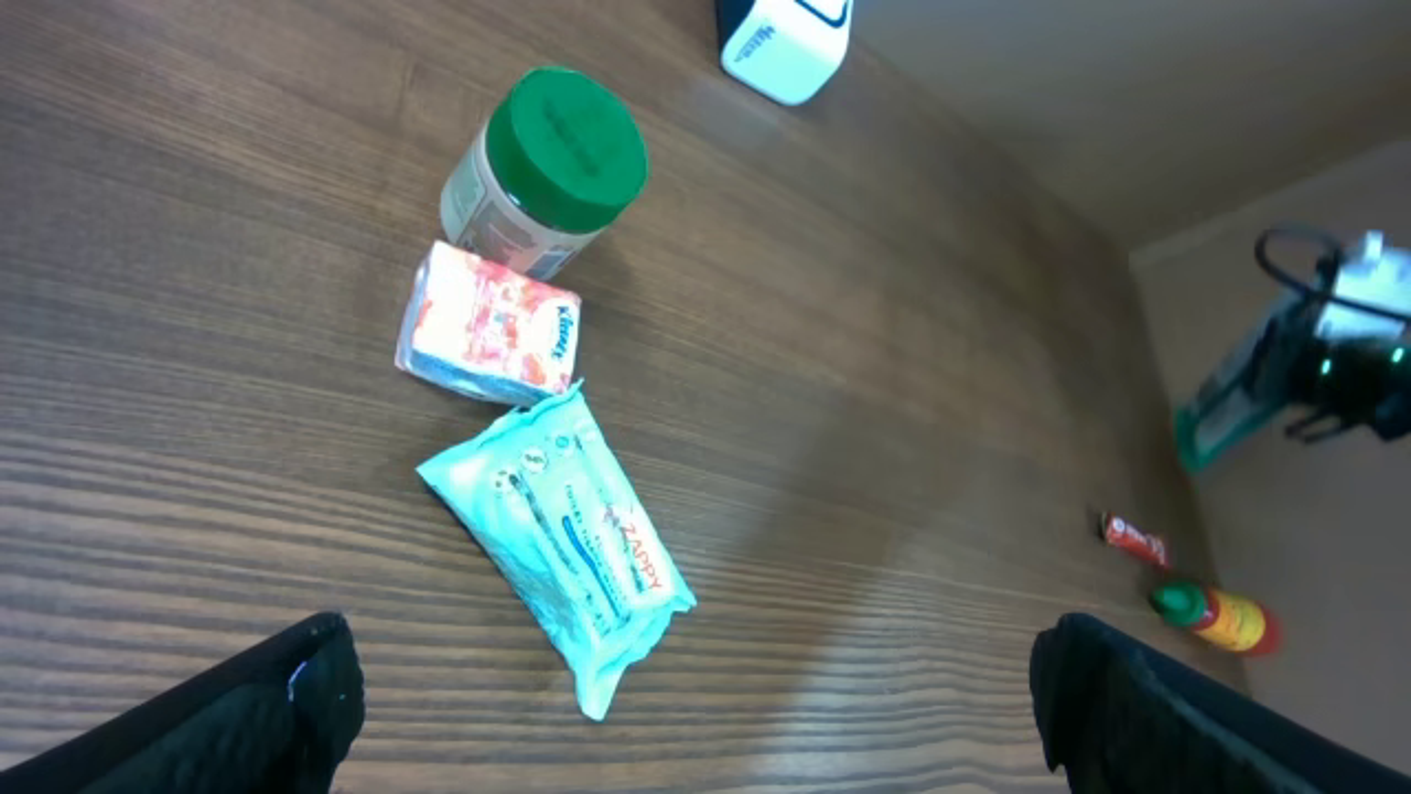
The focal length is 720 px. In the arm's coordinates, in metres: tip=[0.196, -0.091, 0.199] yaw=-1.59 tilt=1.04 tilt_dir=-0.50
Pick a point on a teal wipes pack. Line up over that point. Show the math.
Teal wipes pack: pixel (532, 484)
Where the gripper would land: (329, 686)
Error right in the image ~ 0.056 m
Error up in the image ~ 0.078 m
Image right, in the arm's axes = (cos(yaw), sin(yaw)) = (cos(-1.59), sin(-1.59)) = (-0.019, -1.000)
Image up, in the arm's axes = (-sin(yaw), cos(yaw)) = (1.000, -0.019)
Move = error right * image right + error up * image up = 0.056 * (-0.019, -1.000) + 0.078 * (1.000, -0.019) = (0.077, -0.057) m
New position = tip + move = (0.196, -0.091) + (0.077, -0.057) = (0.273, -0.148) m
Distance to move = sqrt(0.077**2 + (-0.057)**2) = 0.096 m
Lined up to begin with (within 0.02 m)? 0.096 >= 0.02, so no
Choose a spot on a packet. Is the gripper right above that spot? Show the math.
Packet: pixel (488, 340)
Where the gripper would land: (329, 686)
Error right in the image ~ 0.029 m
Error up in the image ~ 0.137 m
Image right, in the arm's axes = (cos(yaw), sin(yaw)) = (cos(-1.59), sin(-1.59)) = (-0.019, -1.000)
Image up, in the arm's axes = (-sin(yaw), cos(yaw)) = (1.000, -0.019)
Move = error right * image right + error up * image up = 0.029 * (-0.019, -1.000) + 0.137 * (1.000, -0.019) = (0.136, -0.032) m
New position = tip + move = (0.196, -0.091) + (0.136, -0.032) = (0.332, -0.123) m
Distance to move = sqrt(0.136**2 + (-0.032)**2) = 0.140 m
Lined up (within 0.02 m)? 0.140 >= 0.02, so no
